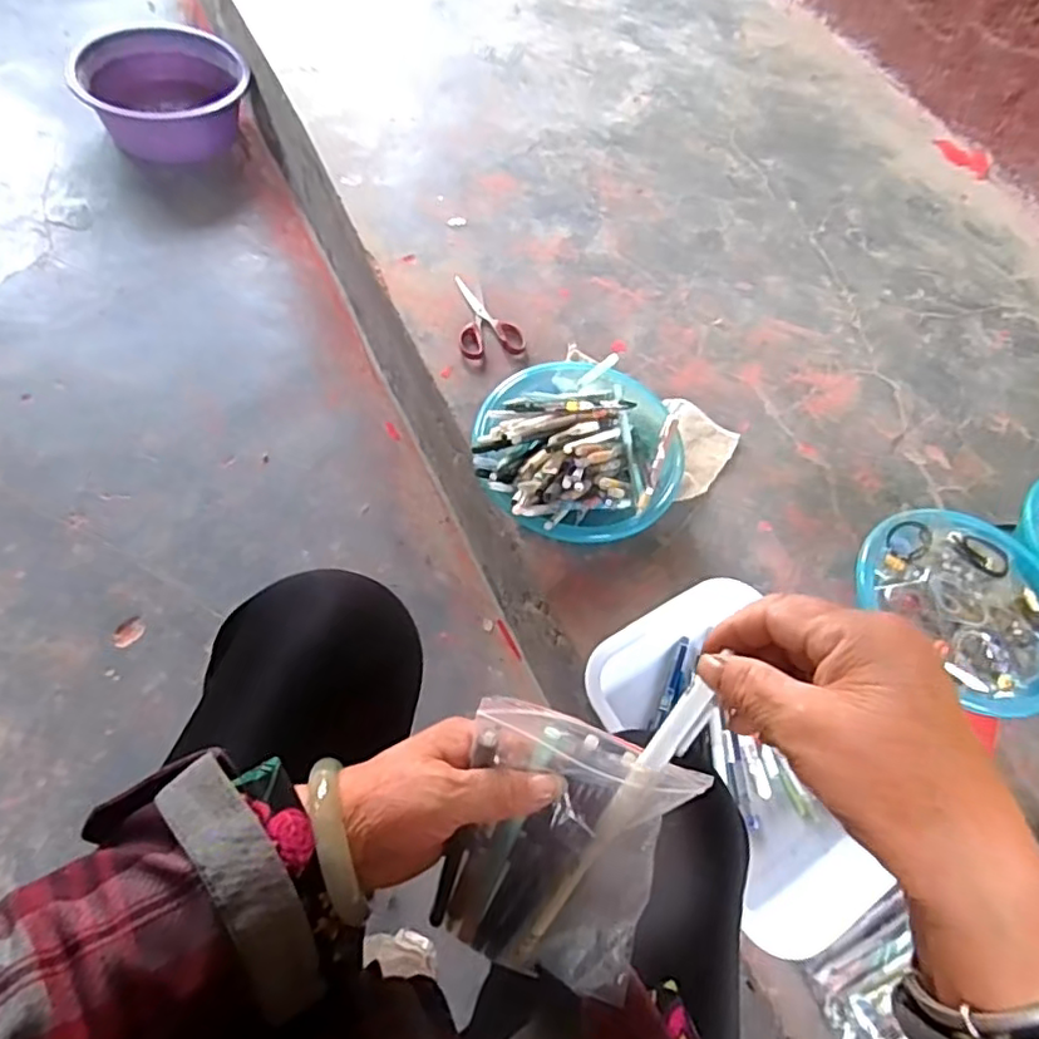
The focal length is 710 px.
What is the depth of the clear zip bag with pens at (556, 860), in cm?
36.5
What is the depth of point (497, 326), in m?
0.942
